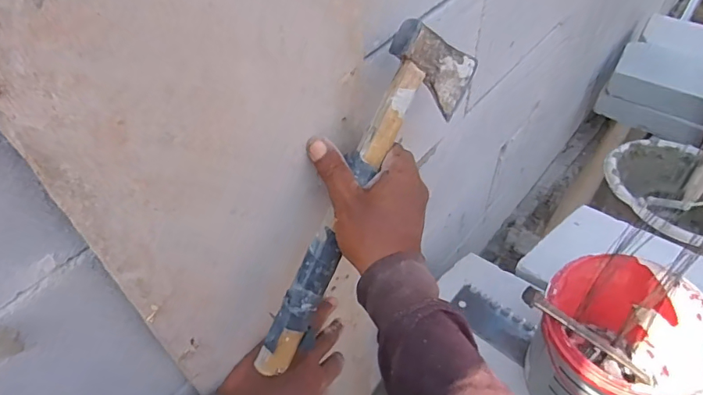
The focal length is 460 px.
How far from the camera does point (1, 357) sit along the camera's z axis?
26.3cm

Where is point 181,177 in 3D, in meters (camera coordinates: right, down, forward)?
(-0.103, -0.012, 0.283)

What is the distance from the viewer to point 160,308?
323 mm

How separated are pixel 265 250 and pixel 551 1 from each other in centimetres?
59.8

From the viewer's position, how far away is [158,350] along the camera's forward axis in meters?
0.367

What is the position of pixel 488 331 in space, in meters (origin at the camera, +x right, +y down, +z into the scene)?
(0.215, 0.210, 0.723)

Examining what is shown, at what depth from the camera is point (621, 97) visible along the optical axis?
1216 mm

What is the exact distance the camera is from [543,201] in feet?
4.359

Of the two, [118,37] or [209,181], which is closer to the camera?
[118,37]

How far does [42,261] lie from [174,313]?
10.4cm

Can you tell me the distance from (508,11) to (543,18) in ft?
0.566

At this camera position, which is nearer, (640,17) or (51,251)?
(51,251)

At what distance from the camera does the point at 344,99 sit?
0.389 m

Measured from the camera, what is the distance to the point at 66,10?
195 millimetres

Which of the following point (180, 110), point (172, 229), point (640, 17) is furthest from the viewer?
point (640, 17)

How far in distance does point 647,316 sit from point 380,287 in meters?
0.495

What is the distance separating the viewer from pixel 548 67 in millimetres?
865

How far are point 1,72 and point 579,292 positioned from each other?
0.615 metres

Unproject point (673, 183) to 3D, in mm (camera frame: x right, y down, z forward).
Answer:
(703, -30, 1006)

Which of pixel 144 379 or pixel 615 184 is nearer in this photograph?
pixel 144 379

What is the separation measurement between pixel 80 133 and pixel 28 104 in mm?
26

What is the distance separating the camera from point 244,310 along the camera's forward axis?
1.375 feet

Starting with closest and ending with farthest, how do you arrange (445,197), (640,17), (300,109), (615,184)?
(300,109)
(445,197)
(615,184)
(640,17)
